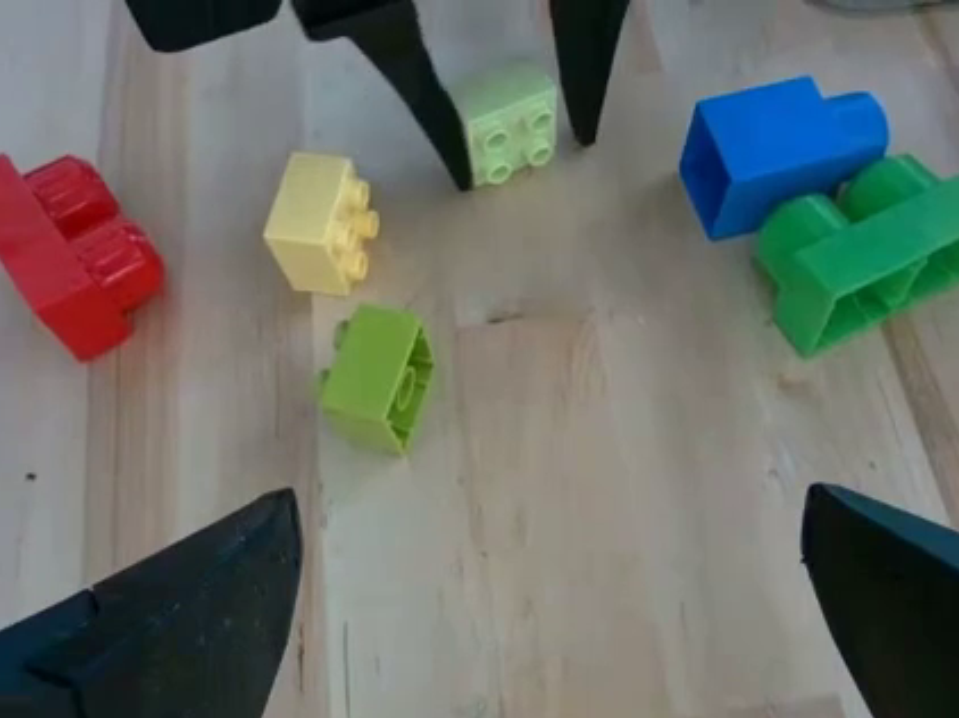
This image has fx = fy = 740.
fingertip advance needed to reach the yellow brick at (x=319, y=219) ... 5.0 inches
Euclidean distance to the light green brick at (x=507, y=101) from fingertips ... 6.6 inches
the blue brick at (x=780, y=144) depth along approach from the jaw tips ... 5.4 inches
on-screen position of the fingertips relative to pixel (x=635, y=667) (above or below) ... above
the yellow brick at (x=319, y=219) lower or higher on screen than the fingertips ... higher
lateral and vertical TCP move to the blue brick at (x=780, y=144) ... 2.9 inches right, 2.0 inches up
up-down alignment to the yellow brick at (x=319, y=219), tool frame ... 1.2 inches up
